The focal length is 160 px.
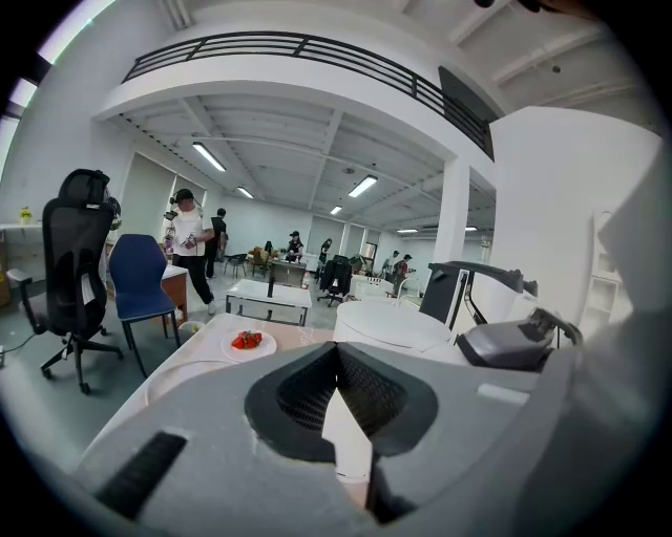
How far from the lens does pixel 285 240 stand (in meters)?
5.152

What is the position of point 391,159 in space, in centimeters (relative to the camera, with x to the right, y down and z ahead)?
(92.0, -178.5, 231.1)

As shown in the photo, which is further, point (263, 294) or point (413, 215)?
point (413, 215)

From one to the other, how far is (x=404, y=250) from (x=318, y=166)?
3.465 m

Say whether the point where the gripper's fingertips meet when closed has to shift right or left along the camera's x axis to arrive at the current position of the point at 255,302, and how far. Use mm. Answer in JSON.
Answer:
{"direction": "left", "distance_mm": 682}

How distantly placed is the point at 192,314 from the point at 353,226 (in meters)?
4.423

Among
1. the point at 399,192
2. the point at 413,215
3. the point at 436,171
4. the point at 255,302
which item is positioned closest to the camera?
the point at 255,302

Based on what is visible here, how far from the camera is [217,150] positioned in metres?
2.232

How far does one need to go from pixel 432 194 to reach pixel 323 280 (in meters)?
3.050

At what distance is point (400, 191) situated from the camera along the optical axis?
3392 mm

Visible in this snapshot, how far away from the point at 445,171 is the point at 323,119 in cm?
171.7

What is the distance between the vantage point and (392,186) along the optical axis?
3.252 metres

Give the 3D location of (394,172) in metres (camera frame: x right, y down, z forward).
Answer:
(1.099, -1.775, 2.673)

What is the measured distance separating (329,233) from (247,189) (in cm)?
303.2

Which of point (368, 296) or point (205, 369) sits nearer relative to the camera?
point (205, 369)

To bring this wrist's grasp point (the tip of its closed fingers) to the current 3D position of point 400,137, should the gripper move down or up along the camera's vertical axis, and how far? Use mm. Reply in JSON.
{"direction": "up", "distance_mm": 1798}

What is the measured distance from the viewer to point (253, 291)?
1.303 metres

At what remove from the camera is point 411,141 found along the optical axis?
173.2cm

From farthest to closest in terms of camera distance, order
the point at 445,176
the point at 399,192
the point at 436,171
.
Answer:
the point at 399,192
the point at 436,171
the point at 445,176

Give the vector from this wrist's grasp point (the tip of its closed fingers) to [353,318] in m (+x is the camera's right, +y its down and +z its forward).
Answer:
(0.012, 0.009, 0.069)

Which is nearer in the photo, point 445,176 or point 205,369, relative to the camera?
point 205,369

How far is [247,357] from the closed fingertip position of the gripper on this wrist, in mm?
382

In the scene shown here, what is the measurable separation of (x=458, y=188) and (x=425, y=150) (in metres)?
0.874

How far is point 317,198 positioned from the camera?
5.024 m

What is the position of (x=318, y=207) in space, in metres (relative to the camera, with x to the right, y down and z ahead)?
(-0.600, -1.972, 5.144)

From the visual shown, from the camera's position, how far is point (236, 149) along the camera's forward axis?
8.075 feet

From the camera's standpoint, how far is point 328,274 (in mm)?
3153
